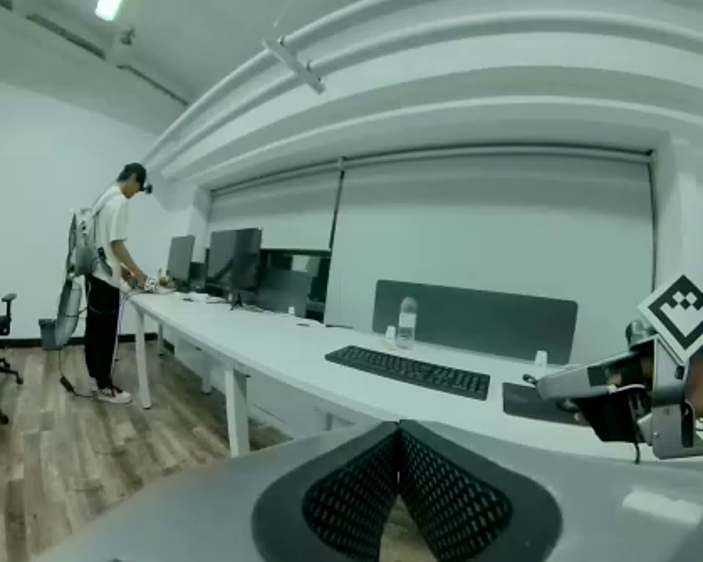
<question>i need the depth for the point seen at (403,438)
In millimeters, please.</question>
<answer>~91 mm</answer>
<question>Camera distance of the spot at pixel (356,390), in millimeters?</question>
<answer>~514 mm</answer>
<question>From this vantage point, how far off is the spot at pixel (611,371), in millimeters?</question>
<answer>~141 mm</answer>
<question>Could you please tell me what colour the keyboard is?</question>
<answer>Black</answer>
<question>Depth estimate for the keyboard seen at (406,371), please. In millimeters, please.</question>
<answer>~608 mm</answer>
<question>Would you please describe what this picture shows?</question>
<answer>A wide-angle view of an office shows a long white desk with monitors, a keyboard and a bottle, a person in a cap standing at the far end, and gripper equipment in the foreground.</answer>
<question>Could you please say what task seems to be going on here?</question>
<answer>Someone wearing a backpack-like device seems to be handling items at the far end of the desk.</answer>
